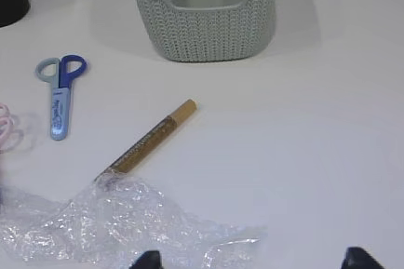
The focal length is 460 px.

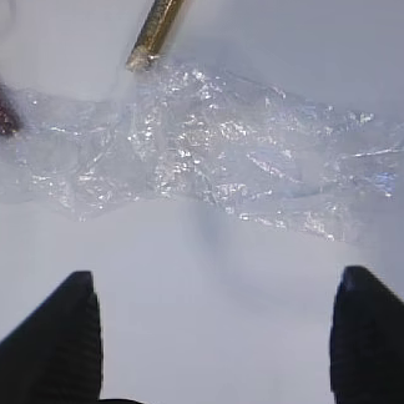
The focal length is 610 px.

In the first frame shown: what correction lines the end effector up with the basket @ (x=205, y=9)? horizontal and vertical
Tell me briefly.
Move the gripper 1.5 inches left and 1.1 inches up.
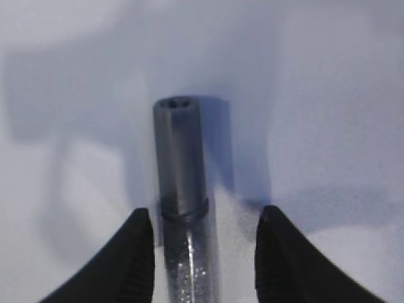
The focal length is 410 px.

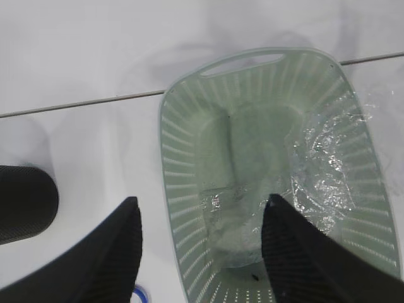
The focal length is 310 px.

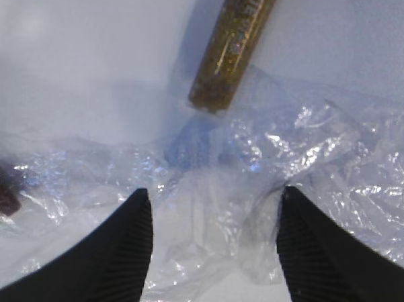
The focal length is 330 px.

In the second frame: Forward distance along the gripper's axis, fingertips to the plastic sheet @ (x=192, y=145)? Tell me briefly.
It's 9.0 inches.
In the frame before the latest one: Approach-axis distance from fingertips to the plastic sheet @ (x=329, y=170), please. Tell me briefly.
Estimated 6.0 inches.
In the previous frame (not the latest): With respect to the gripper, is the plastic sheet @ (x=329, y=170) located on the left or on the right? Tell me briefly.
Right, judging by the image.
